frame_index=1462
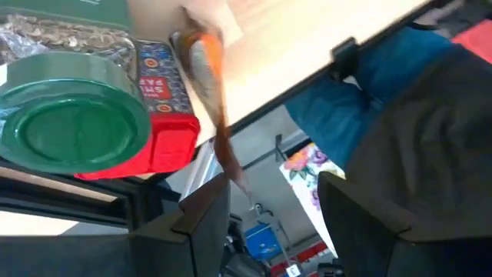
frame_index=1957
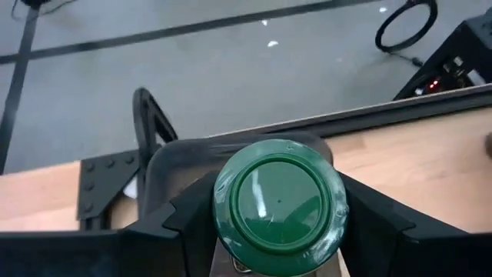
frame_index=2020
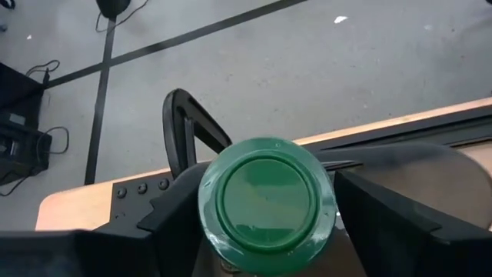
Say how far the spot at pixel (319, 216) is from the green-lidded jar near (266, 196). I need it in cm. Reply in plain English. Estimated: 1.8 cm.
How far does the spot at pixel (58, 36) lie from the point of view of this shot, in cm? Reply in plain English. Close to 196.9 cm.
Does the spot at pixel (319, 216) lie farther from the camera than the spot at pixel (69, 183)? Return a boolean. False
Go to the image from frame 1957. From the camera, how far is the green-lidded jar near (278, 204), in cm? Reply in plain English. About 7.7 cm.
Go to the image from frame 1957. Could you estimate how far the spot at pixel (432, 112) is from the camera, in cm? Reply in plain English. Around 26.8 cm.
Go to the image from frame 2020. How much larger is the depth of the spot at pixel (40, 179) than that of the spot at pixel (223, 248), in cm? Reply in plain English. 139.5 cm farther.
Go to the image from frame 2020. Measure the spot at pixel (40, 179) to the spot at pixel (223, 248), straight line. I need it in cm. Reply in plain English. About 187.4 cm, straight-line.
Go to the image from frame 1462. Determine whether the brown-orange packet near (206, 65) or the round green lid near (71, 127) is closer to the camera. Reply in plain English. The round green lid is closest.
